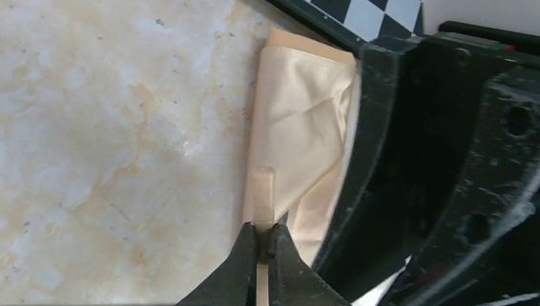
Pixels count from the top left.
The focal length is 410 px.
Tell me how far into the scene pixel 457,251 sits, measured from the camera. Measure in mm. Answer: 124 millimetres
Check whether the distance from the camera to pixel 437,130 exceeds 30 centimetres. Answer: no
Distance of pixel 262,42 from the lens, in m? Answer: 0.344 metres
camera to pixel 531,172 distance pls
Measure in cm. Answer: 10.7 centimetres
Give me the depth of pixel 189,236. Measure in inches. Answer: 11.7 inches
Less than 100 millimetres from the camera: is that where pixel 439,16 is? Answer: no
